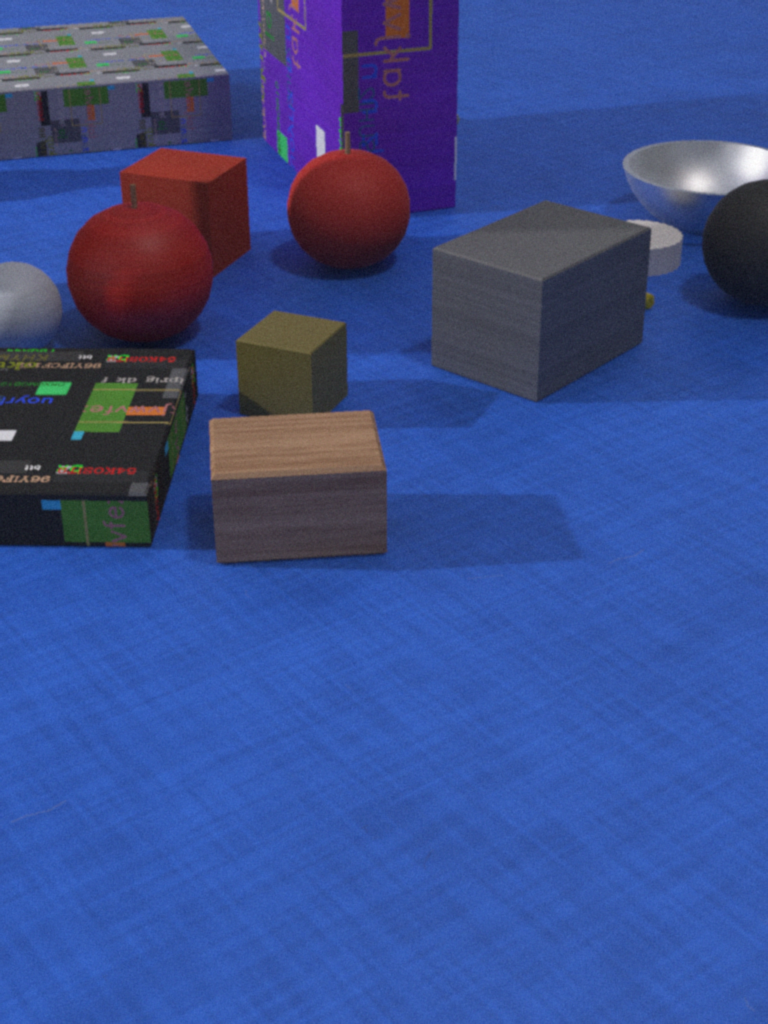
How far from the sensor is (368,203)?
732 mm

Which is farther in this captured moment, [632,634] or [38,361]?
[38,361]

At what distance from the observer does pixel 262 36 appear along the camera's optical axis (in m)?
0.914

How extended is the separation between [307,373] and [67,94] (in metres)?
0.390

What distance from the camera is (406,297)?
73.5cm

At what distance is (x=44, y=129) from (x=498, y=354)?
0.403 meters

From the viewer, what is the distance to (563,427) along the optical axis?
618 millimetres

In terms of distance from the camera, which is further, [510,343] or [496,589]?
[510,343]

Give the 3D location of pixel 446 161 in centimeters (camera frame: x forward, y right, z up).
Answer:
(82.9, 3.3, 18.5)

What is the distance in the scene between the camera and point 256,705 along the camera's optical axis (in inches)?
18.24

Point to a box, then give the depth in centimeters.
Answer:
[539,298], 61.5 centimeters

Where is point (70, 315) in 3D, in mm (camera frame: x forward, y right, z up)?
(719, -143, 90)

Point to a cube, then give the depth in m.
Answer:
(292,365), 0.608 m

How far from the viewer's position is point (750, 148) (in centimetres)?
83.6

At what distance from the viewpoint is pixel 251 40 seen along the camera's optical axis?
117.1cm

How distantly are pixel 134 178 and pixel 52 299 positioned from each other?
4.32 inches

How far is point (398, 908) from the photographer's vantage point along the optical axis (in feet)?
1.282

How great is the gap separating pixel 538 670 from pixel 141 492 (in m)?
0.150

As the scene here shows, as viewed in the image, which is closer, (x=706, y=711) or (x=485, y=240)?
(x=706, y=711)
